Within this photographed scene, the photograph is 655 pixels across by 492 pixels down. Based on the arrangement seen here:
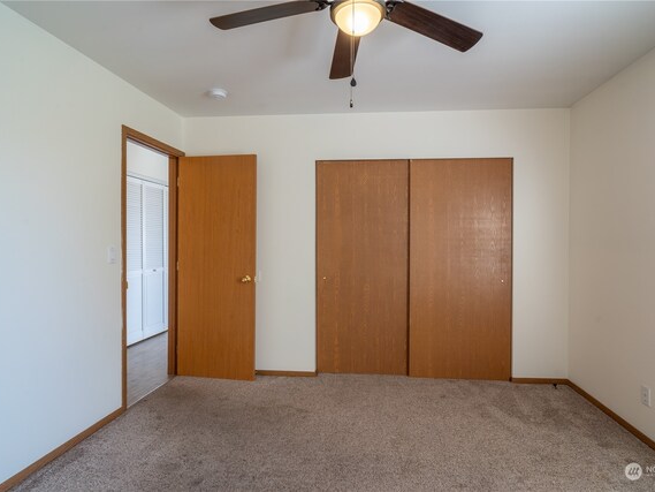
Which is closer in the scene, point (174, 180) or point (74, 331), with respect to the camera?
point (74, 331)

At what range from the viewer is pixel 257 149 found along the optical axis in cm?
319

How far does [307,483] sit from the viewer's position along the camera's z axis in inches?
68.3

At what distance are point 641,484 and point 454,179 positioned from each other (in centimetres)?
231

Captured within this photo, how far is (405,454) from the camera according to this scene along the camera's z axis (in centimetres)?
194

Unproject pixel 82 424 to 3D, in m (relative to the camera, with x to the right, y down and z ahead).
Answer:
(-1.55, 1.13, 2.17)

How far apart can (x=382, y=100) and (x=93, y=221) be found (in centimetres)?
233

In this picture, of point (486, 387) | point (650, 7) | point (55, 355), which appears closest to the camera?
point (650, 7)

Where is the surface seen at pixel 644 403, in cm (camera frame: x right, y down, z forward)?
(201, 100, 201)

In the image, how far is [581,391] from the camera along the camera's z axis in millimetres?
2638

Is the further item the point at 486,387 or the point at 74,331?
the point at 486,387

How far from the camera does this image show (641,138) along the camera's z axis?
6.71 ft

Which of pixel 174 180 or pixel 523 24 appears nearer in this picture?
pixel 523 24

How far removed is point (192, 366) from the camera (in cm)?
311

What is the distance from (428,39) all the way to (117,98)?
2.16 metres

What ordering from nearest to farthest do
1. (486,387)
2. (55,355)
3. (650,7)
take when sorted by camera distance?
(650,7) < (55,355) < (486,387)

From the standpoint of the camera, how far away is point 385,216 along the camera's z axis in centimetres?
304

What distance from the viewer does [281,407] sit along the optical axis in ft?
8.32

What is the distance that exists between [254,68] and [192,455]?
2492 mm

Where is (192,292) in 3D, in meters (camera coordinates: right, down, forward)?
(-1.23, 0.42, 3.09)

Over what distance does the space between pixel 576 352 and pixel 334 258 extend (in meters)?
2.23

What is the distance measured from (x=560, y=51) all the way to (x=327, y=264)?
7.49 ft

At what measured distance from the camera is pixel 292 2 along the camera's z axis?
1.29 m
